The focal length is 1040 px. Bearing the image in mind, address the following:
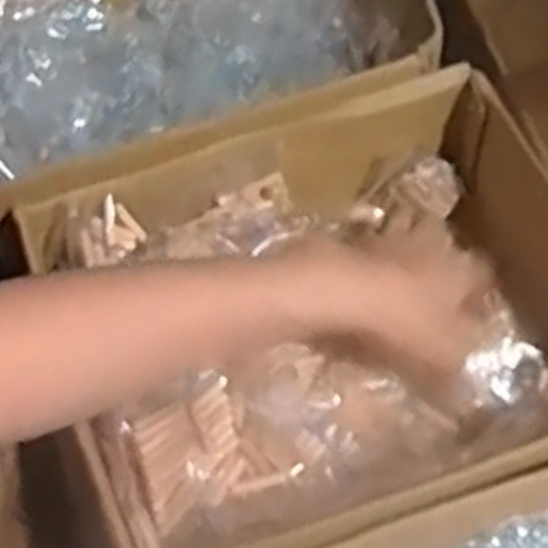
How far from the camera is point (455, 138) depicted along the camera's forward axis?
2.339ft

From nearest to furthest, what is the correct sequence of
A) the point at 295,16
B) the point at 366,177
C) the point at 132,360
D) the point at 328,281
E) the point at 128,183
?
1. the point at 132,360
2. the point at 328,281
3. the point at 128,183
4. the point at 366,177
5. the point at 295,16

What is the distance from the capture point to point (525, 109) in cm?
65.1

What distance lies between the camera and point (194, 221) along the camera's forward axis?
675 mm

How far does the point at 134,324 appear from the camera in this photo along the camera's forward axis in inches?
19.05

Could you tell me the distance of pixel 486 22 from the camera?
2.287 feet

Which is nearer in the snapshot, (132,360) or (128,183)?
(132,360)

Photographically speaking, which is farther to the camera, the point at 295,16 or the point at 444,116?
the point at 295,16

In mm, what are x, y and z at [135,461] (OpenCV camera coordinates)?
(-74, 100, 563)

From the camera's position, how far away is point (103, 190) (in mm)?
631

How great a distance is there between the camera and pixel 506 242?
0.689 meters

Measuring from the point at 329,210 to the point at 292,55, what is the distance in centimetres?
15.6

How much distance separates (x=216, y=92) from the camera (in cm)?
77.9

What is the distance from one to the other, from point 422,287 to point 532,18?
195 millimetres

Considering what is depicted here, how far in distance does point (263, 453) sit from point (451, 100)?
0.887ft

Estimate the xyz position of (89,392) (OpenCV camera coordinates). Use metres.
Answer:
(-0.086, 0.054, 0.483)

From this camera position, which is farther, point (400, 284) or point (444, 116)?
point (444, 116)

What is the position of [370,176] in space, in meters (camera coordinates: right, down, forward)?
(0.065, -0.067, 0.709)

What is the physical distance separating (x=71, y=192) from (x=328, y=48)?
27.8cm

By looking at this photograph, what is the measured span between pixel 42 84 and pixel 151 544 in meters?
0.373

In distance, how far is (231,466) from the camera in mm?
557

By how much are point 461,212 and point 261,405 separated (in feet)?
0.721

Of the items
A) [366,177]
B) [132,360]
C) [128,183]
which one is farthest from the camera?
[366,177]
